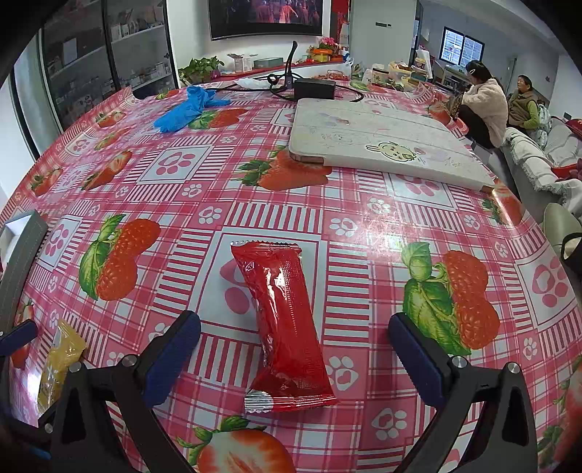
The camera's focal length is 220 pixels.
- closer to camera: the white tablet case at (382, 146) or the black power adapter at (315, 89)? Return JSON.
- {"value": "white tablet case"}
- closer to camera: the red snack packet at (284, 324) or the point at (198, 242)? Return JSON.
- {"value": "red snack packet at (284, 324)"}
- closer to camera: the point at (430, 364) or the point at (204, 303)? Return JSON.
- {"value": "point at (430, 364)"}
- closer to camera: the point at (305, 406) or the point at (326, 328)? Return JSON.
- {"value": "point at (305, 406)"}
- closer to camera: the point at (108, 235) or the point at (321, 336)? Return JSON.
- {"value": "point at (321, 336)"}
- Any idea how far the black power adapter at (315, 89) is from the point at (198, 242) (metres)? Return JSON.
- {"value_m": 0.302}
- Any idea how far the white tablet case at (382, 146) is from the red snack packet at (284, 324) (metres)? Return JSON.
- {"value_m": 0.197}
